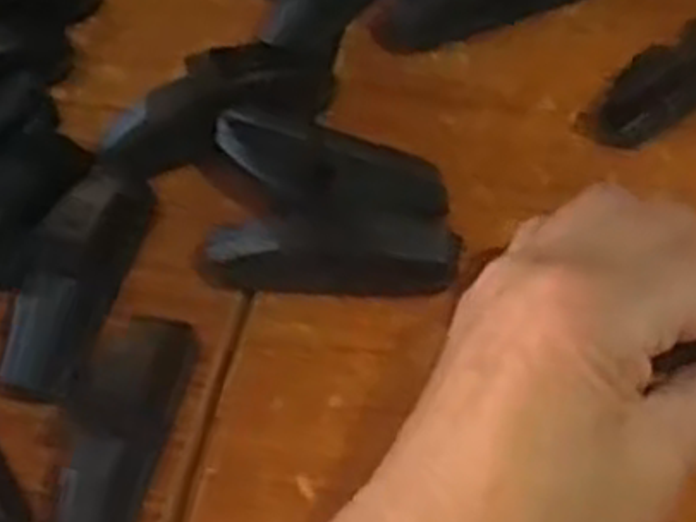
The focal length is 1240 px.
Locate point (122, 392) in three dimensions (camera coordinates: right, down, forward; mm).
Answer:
(-59, 36, 357)

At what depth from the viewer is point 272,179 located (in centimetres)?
39.6

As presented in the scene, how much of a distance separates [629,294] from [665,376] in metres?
0.035

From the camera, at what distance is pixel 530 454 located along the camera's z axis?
0.919 feet

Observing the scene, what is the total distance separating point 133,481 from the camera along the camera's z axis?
1.159 ft

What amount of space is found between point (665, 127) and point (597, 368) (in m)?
0.138

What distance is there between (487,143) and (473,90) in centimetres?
2.3

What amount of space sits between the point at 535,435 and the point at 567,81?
16.6cm

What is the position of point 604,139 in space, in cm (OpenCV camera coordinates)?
(8.3, -4.0, 39.6)

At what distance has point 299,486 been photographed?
352mm

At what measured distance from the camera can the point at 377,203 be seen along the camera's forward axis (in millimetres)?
377

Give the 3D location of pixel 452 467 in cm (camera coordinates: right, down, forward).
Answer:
(2.5, 4.8, 28.9)

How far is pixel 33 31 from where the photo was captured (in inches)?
18.25

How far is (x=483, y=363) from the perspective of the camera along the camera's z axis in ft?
0.963

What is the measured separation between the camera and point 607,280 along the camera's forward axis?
291 millimetres

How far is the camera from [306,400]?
36.2 centimetres
